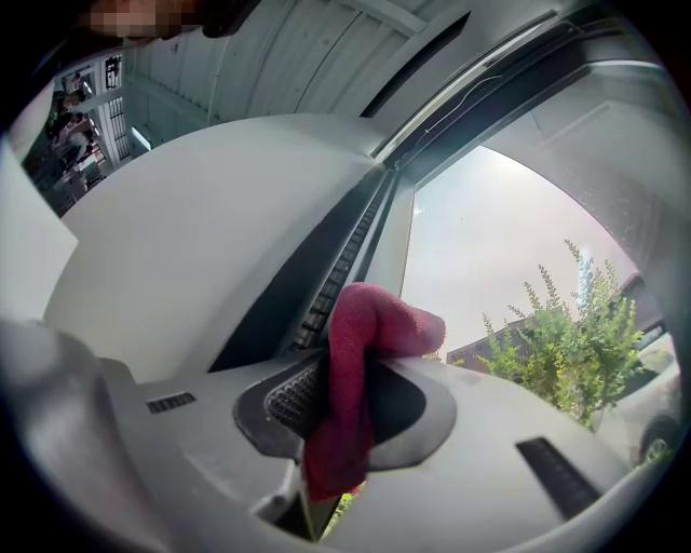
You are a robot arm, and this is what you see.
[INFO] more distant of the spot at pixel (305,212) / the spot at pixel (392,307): spot at pixel (305,212)
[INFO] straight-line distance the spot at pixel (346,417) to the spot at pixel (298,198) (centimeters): 24.0
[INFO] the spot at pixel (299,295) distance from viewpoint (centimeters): 14.3
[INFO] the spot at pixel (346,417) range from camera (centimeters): 8.4
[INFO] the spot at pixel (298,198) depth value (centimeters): 20.7
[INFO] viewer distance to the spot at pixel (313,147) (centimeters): 27.7
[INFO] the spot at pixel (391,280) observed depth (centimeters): 18.1
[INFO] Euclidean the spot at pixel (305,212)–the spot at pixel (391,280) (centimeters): 14.0
